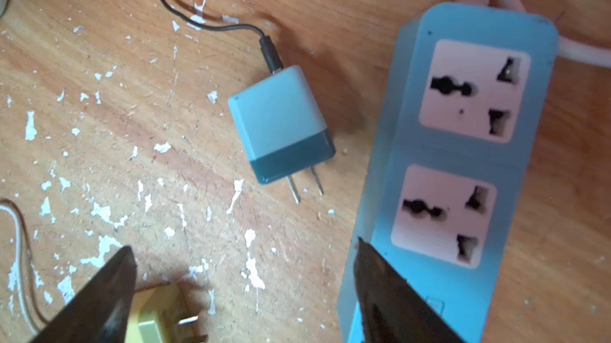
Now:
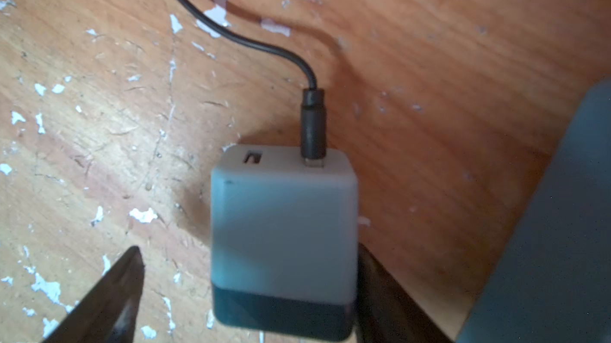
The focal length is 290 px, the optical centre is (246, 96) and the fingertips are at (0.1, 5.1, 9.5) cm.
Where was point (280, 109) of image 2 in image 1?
[238, 66]
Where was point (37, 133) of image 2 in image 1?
[96, 104]
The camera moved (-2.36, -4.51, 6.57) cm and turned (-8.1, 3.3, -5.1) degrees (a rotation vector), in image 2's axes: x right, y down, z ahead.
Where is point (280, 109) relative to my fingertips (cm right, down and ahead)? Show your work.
Same point in image 1: (238, 66)
Lens distortion: small
With the camera's turn undone = (238, 66) rotated by (8.1, -3.3, 5.1) degrees = (225, 22)
Parallax in y = 22 - 109 = -87 px
Pixels from centre = 22 - 96 = -74 px
Depth = (focal length * move down - pixels from centre * move ahead) / parallax = (290 * (-4.51) - (-74) * 6.57) / (-87) = (-1307.9 - (-486.18)) / (-87) = -821.72 / (-87) = 9.4 cm
Right of the camera = (x - centre x) * depth / focal length = (280 - 246) * 9.4 / 290 = 1.1 cm
Down from the camera = (y - centre y) * depth / focal length = (109 - 96) * 9.4 / 290 = 0.4 cm
Offset = (right, down, depth) - fingertips = (1.1, 0.4, 9.4) - (0.1, 5.1, 9.5) = (1.0, -4.7, -0.1) cm
Between the fingers? no
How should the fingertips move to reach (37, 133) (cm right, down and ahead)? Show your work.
Same point in image 1: (96, 104)
Lens distortion: small
With the camera's turn undone = (96, 104) rotated by (8.1, -3.3, 5.1) degrees = (74, 48)
Parallax in y = 48 - 133 = -85 px
Pixels from centre = 48 - 96 = -48 px
Depth = (focal length * move down - pixels from centre * move ahead) / parallax = (290 * (-4.51) - (-48) * 6.57) / (-85) = (-1307.9 - (-315.36)) / (-85) = -992.54 / (-85) = 11.7 cm
Right of the camera = (x - centre x) * depth / focal length = (37 - 246) * 11.7 / 290 = -8.4 cm
Down from the camera = (y - centre y) * depth / focal length = (133 - 96) * 11.7 / 290 = 1.5 cm
Offset = (right, down, depth) - fingertips = (-8.4, 1.5, 11.7) - (0.1, 5.1, 9.5) = (-8.5, -3.6, 2.2) cm
Between the fingers? no
